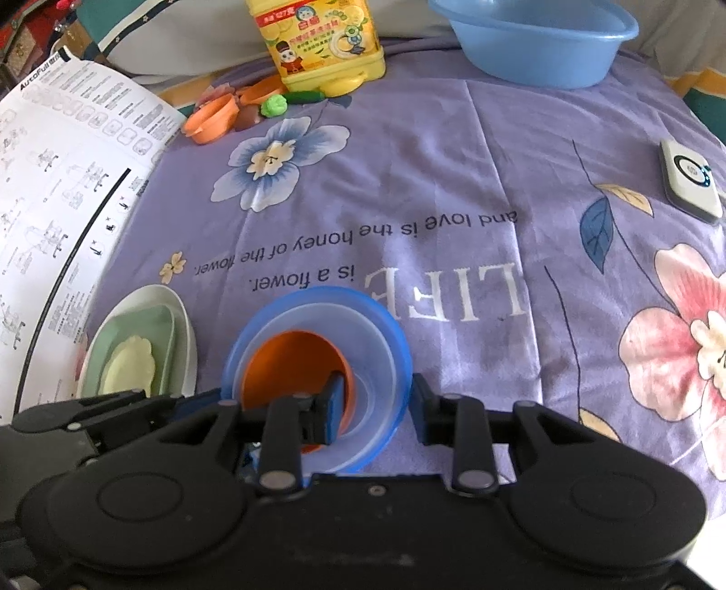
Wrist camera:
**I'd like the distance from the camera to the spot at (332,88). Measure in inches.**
15.4 inches

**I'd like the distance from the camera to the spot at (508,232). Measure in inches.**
8.8 inches

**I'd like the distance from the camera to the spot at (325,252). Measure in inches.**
10.1 inches

